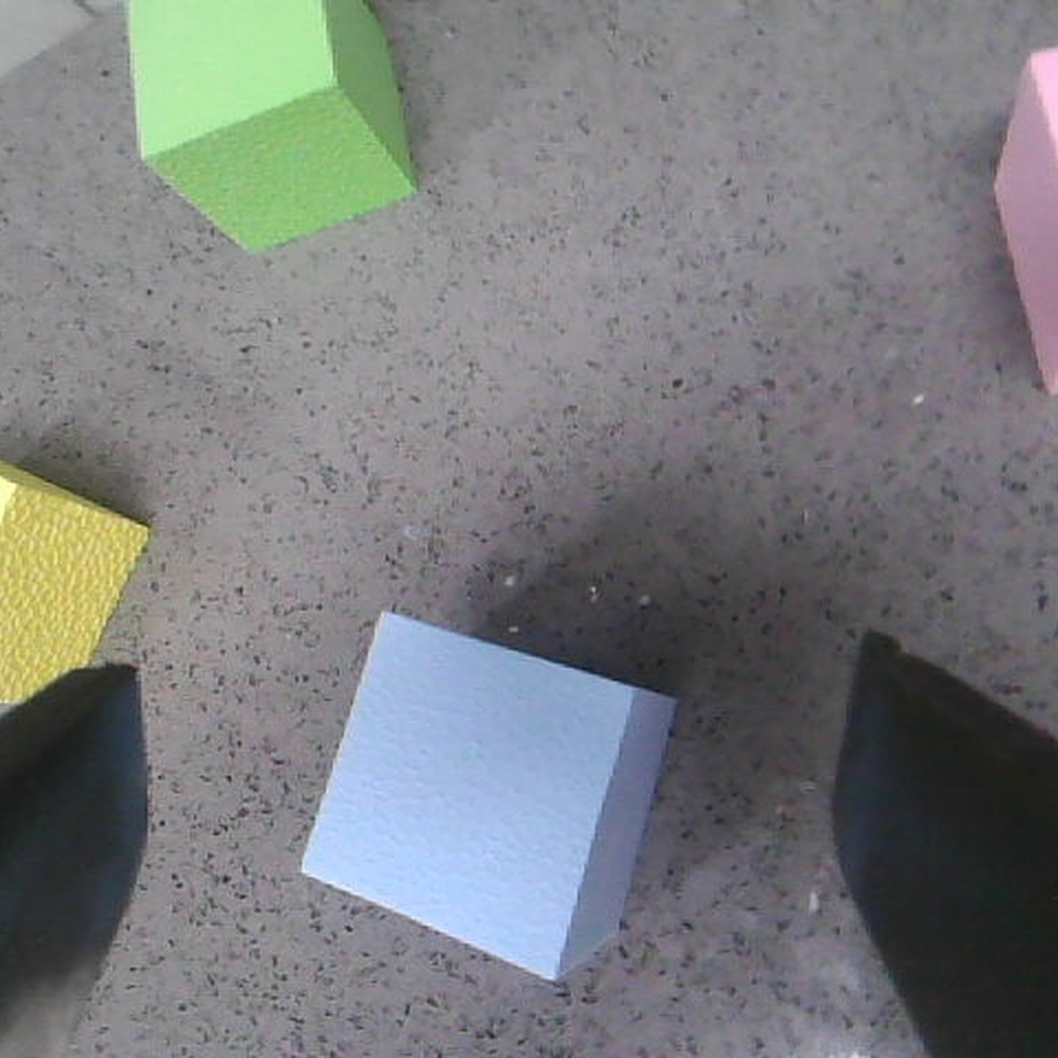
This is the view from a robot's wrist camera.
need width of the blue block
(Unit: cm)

around 7.5 cm

